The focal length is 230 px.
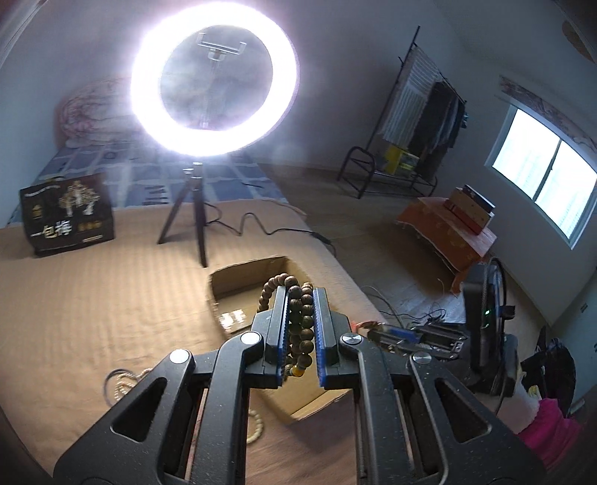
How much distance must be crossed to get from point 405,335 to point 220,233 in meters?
0.444

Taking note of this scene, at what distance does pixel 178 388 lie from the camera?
48 millimetres

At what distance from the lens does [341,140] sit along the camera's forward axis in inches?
80.22

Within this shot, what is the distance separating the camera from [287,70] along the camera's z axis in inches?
11.57

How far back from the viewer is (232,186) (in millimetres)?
734

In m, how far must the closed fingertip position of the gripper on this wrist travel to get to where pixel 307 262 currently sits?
0.415

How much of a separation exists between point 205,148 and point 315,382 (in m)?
0.417

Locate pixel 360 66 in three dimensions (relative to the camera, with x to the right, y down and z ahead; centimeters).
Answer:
(52.8, -147.0, 154.6)

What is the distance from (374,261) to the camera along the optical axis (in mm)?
1226

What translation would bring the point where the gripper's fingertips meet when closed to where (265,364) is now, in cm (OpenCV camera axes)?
(-1.1, 0.9, -6.1)

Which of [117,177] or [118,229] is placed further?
[117,177]

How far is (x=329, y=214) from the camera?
148.6 cm

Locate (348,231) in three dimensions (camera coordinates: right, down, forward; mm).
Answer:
(303, -26, 1396)

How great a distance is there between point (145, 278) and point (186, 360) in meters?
0.384

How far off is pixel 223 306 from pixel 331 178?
73.29 inches

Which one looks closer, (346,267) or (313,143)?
(346,267)

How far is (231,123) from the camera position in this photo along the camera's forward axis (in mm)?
330

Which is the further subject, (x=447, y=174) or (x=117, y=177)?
(x=447, y=174)

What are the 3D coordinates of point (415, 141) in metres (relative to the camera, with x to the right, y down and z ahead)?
(1.233, -0.999, 2.074)

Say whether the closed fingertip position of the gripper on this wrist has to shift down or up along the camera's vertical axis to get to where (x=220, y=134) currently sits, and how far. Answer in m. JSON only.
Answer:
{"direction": "up", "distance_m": 0.200}

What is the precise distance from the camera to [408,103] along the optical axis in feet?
5.184

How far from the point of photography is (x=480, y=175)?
218.1 cm

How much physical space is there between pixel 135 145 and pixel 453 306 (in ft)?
6.214

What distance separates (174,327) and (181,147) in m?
0.291

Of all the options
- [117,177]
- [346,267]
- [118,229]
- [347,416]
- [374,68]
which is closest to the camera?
[347,416]

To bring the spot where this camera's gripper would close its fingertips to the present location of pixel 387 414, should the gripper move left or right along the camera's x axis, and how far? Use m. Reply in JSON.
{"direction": "right", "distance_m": 0.022}

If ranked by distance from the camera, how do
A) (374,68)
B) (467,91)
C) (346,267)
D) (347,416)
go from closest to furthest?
(347,416) < (346,267) < (374,68) < (467,91)
